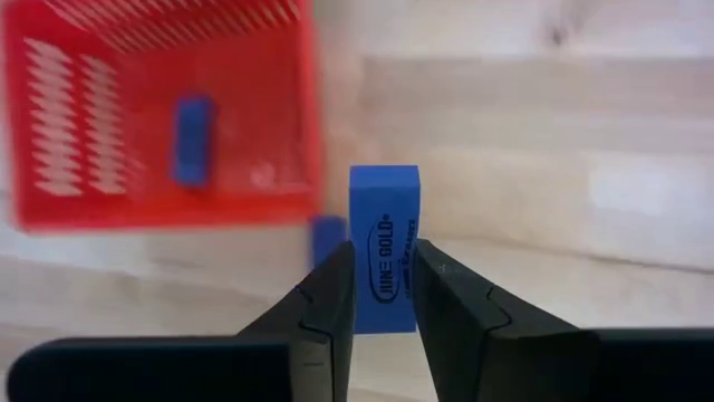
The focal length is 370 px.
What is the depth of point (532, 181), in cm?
17.8
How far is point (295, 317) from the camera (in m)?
0.064
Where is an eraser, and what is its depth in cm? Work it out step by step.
Location: (385, 188)
Edges: (384, 166), (384, 332)
Span in the image = 332 - 166 = 166 px
Real span: about 4.9 cm
Depth = focal length * real span / span in the image = 370 * 4.9 / 166 = 10.9 cm
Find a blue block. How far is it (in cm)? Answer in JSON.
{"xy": [328, 227], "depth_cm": 19.5}
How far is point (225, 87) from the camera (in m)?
0.206
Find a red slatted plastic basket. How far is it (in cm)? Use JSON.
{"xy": [109, 57], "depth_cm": 21.3}
